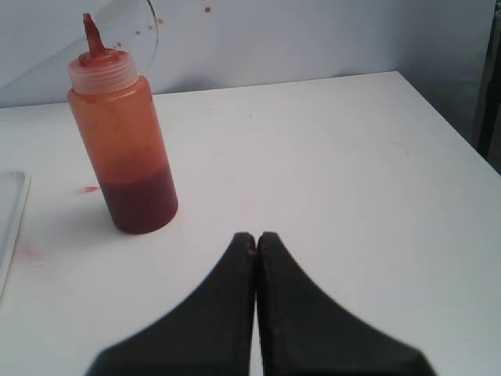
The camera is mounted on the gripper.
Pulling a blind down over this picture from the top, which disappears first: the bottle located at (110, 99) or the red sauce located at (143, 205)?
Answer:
the bottle
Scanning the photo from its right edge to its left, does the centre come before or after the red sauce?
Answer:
before
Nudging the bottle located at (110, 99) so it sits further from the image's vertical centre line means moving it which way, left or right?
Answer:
left
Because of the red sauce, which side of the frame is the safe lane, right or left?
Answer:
right
